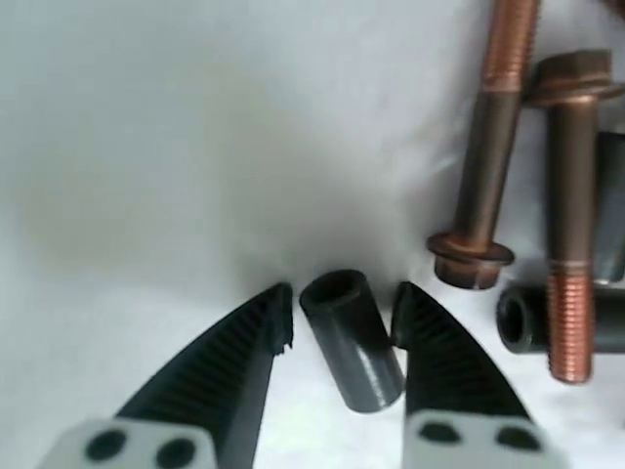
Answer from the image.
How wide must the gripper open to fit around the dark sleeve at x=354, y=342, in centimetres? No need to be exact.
Around 2 centimetres across.
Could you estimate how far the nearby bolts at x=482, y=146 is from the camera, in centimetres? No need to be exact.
About 11 centimetres.
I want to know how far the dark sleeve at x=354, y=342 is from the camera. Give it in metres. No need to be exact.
Estimated at 0.12 metres.
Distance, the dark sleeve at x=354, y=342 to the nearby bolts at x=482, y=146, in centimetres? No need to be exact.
Approximately 6 centimetres.
